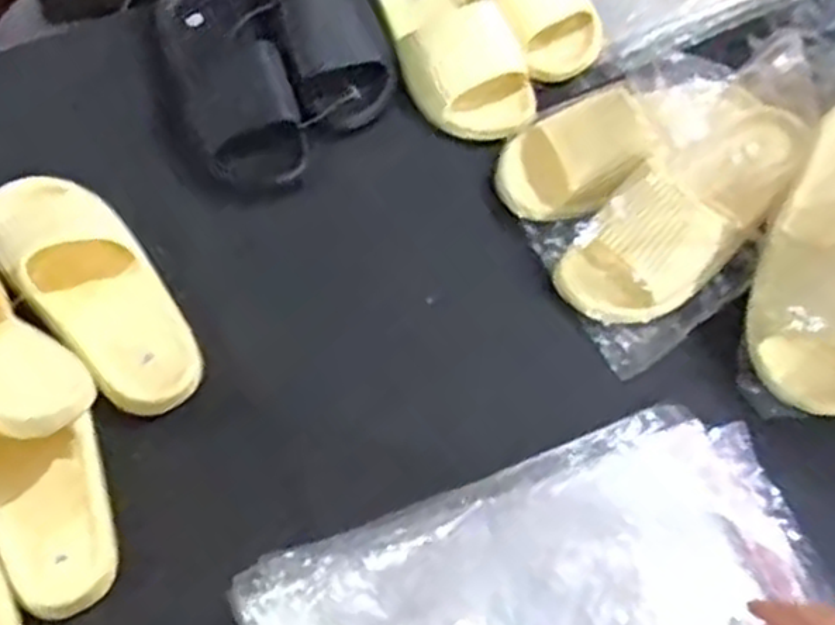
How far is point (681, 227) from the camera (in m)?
0.772
